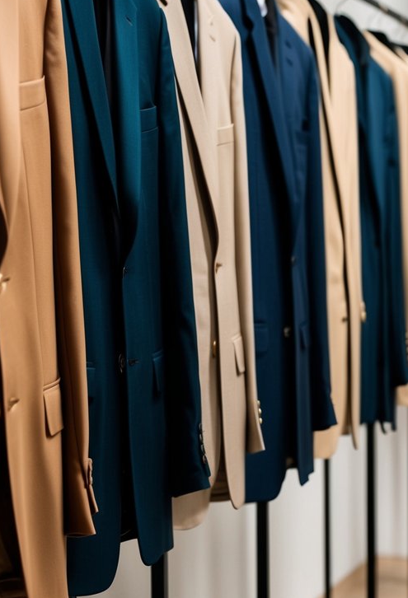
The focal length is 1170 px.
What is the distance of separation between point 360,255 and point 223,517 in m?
0.98

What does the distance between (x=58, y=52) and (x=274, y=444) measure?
1039 millimetres

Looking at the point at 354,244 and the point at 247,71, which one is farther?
the point at 354,244

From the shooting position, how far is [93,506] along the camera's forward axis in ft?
4.87

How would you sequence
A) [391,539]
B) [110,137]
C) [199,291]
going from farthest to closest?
[391,539]
[199,291]
[110,137]

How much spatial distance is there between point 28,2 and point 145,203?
0.39 metres

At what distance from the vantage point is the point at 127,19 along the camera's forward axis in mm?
1642

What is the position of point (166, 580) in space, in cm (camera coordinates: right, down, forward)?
(-7, 49, 204)

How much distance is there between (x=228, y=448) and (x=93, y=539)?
47cm

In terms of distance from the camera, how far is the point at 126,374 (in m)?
1.62

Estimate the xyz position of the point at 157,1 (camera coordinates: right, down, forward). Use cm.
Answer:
(-7, -46, 178)

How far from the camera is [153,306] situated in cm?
173

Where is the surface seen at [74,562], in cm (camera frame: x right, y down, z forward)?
(-17, 35, 157)

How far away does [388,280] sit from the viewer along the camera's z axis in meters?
3.04

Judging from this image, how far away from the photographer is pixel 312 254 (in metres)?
2.48

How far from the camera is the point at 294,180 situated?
2.32 metres

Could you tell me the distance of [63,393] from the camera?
1.46 meters

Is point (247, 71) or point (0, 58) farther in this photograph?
point (247, 71)

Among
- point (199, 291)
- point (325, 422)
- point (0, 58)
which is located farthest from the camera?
point (325, 422)

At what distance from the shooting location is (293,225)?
227cm

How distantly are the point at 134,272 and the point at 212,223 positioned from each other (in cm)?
36

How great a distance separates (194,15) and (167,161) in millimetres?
384

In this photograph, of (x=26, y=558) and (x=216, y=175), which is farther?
(x=216, y=175)
